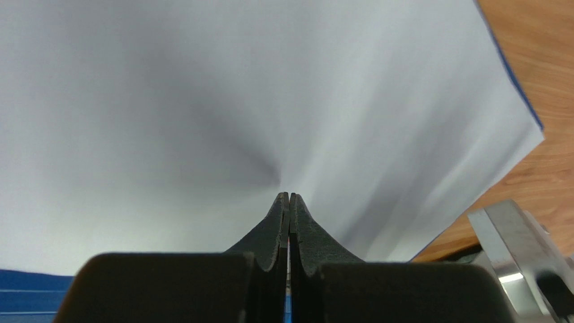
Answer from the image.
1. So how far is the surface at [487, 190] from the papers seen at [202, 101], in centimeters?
29.6
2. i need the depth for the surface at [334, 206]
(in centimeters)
20.4
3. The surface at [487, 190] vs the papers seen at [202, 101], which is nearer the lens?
papers seen at [202, 101]
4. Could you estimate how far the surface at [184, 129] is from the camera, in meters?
0.129
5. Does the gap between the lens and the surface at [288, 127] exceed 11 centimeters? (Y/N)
Y
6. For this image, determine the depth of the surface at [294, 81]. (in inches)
5.4
